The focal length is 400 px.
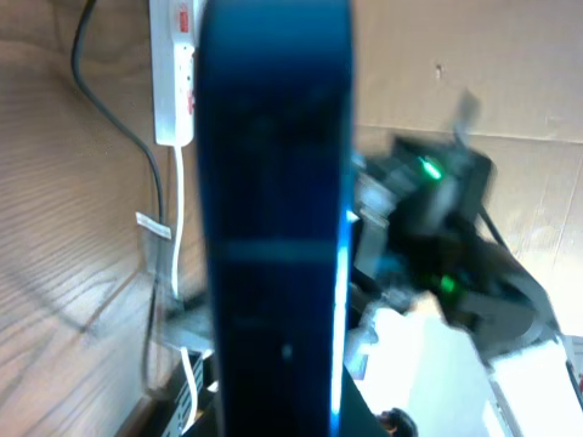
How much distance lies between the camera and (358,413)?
60 millimetres

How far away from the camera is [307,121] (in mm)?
42

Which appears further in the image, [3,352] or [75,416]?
[75,416]

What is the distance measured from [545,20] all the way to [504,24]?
0.068 meters

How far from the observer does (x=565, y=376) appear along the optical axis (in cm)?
26.3

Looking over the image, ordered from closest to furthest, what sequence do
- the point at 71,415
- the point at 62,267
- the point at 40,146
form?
the point at 40,146
the point at 62,267
the point at 71,415

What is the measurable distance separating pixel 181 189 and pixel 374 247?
0.940ft

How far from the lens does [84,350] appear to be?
0.334 meters

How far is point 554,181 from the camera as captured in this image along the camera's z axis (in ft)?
2.510

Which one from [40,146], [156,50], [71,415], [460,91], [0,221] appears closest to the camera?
[0,221]

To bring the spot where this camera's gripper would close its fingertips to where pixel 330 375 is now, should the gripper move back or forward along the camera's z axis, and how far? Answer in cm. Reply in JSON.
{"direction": "back", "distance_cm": 4.4}

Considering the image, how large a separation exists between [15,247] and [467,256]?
0.293 m

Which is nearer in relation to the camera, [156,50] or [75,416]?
[75,416]

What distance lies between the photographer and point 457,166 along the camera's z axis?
0.243 meters

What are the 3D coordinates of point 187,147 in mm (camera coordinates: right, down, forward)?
(-128, -88, 490)

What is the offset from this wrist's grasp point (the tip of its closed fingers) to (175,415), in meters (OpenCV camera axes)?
(-0.143, 0.210, 0.390)

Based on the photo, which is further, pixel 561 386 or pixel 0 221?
pixel 561 386

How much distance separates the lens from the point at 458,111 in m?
0.762

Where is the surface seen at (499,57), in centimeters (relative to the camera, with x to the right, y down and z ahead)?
(38.5, -29.8, 72.0)

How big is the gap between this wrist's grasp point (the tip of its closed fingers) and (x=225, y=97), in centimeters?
7.1

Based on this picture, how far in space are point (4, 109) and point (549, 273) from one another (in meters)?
0.942

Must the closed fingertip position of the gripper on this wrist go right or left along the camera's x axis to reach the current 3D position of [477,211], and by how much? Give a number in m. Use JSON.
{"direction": "right", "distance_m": 0.122}

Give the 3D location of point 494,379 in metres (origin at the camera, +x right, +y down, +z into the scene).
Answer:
(0.141, 0.112, 0.270)

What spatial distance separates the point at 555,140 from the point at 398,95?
0.309 meters

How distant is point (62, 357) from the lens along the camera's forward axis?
30.8 cm

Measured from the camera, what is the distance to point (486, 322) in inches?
9.89

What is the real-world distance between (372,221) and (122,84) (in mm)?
250
